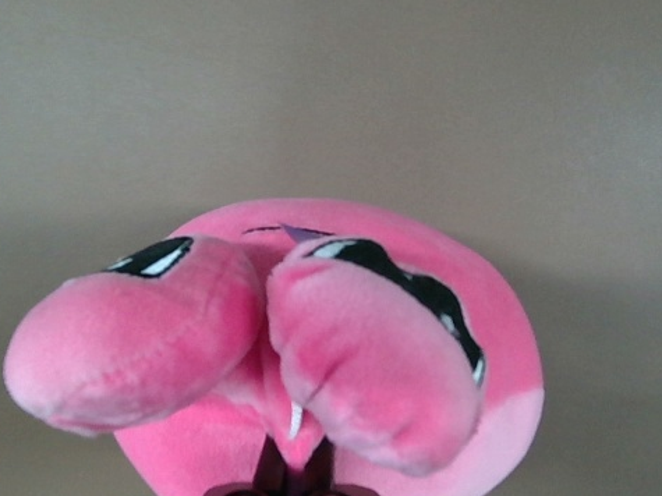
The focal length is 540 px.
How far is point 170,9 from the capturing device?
29.5 centimetres

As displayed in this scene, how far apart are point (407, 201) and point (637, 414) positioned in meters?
0.18

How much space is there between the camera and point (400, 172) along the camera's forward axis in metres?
0.30

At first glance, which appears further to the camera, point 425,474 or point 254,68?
point 254,68

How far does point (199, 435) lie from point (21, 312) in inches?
8.46

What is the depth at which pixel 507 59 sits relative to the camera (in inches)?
11.39

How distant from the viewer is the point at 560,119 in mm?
291

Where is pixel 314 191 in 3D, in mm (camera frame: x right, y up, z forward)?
(-9, 31, 302)

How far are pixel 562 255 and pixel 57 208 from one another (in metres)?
0.29

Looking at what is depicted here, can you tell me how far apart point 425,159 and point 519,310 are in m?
0.12

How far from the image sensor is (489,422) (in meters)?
0.18

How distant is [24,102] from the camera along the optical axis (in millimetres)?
305

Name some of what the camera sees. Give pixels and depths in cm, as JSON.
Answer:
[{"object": "bright pink toy", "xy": [349, 337], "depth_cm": 10.8}]

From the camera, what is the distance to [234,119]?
0.30 metres

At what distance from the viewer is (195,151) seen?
11.93 inches

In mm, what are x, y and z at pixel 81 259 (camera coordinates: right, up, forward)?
(-144, -7, 314)

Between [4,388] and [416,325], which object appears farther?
[4,388]

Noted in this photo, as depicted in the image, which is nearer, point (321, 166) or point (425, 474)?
point (425, 474)
